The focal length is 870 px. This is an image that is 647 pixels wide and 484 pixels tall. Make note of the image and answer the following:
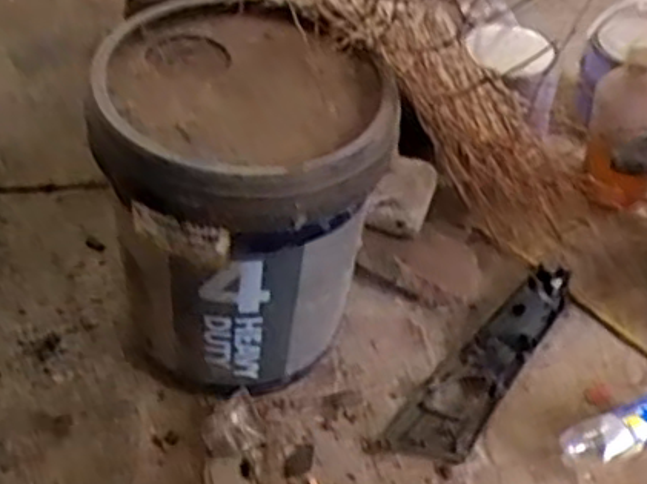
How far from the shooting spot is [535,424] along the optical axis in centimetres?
101.1

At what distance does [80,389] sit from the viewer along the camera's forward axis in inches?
39.50

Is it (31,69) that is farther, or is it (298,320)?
(31,69)

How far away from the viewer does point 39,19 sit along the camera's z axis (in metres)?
1.376

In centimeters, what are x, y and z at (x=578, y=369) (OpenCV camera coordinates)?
(31.6, 15.8, 107.1)

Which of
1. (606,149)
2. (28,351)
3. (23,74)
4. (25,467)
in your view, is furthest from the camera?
(23,74)

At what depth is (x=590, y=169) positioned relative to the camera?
1168mm

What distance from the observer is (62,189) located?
3.861ft

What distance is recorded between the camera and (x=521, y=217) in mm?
1176

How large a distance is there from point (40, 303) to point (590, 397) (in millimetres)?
682

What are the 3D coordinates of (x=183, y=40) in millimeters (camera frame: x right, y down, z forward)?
(-142, -205, 896)

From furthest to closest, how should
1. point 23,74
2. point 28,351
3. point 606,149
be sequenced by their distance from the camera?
point 23,74 > point 606,149 > point 28,351

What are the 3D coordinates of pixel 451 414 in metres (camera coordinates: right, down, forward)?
(0.149, 0.201, 1.012)

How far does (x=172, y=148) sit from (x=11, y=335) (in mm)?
398

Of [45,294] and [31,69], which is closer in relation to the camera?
[45,294]

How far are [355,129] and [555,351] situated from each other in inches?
17.08

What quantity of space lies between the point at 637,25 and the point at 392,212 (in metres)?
0.497

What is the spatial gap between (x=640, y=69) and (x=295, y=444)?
657mm

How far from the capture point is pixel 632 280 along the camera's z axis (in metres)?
1.174

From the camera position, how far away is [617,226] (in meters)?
1.172

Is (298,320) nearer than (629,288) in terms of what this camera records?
Yes

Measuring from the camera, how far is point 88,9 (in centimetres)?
141.7

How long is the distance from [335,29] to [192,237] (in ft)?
0.754
